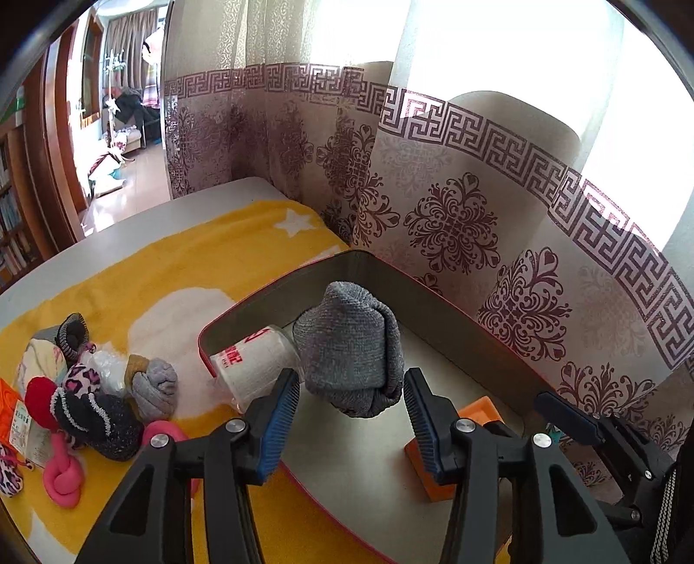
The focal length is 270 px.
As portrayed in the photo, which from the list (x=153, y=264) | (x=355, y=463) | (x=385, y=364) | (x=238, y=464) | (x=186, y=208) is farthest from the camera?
(x=186, y=208)

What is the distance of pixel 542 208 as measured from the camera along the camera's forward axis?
0.202 meters

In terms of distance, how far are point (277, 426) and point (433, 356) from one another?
0.641ft

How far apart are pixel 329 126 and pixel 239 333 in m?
0.318

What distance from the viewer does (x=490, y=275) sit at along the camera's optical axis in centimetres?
29.0

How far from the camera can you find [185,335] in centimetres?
22.3

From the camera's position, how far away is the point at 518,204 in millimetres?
227

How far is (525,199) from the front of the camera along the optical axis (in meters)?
0.217

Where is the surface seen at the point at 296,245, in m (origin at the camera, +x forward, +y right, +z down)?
(0.340, -0.072, -0.079)

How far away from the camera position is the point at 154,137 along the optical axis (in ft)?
8.594

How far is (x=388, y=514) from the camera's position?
0.479 ft

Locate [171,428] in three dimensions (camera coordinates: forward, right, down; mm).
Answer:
(143, -128, 88)

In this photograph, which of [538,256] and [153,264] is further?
[153,264]

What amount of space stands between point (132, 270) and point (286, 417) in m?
0.332

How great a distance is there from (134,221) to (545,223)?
1.977ft

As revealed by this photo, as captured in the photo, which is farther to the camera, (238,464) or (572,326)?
(572,326)

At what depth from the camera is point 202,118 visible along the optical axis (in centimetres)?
35.1

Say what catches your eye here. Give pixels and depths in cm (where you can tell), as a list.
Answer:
- yellow blanket (130, 269): 26.8 cm
- dark speckled sock (104, 423)
- red-rimmed grey container (434, 304): 22.9 cm
- pink knot (65, 477)
- grey rolled sock (154, 386): 15.7 cm
- red ball (39, 395)
